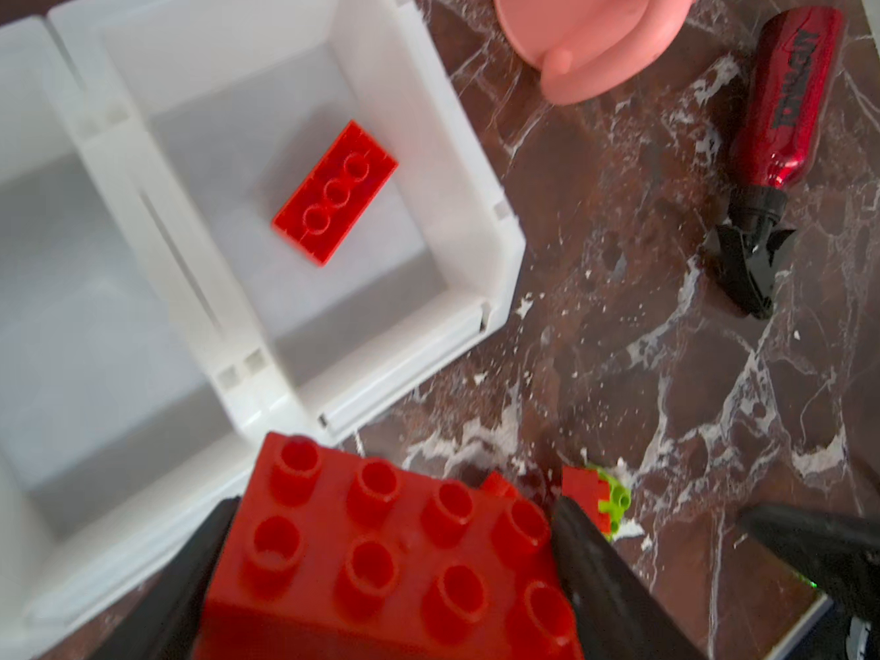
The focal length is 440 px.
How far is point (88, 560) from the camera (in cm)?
17.1
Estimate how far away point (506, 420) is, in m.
0.270
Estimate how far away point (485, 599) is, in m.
0.071
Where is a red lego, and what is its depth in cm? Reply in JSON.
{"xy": [381, 566], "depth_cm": 7.2}
